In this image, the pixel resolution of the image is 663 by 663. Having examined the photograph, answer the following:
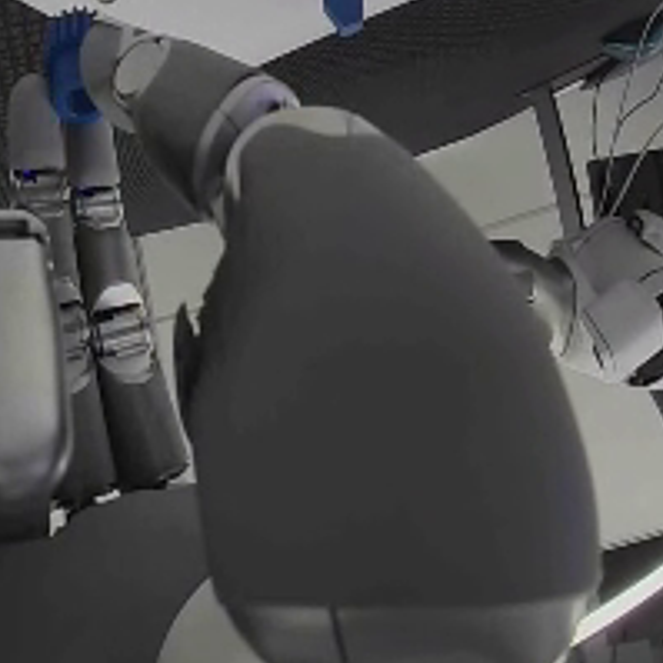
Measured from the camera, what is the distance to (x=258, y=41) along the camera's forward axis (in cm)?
24.8

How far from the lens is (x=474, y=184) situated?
1373 millimetres

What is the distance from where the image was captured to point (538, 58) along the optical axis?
1.822 ft

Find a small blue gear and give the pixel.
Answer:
[64,61]

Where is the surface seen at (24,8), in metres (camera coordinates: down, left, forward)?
(-0.105, 0.122, 0.133)

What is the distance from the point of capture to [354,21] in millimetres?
206

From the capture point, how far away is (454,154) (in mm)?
1365

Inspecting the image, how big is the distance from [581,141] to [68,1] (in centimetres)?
137.4

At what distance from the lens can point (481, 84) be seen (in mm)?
614

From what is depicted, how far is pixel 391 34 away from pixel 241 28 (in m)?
0.144

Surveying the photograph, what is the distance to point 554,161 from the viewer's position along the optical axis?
86.6cm

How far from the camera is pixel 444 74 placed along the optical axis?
0.487 meters

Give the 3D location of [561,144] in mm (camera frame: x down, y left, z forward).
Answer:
(-274, -481, 847)

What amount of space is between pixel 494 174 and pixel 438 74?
967mm
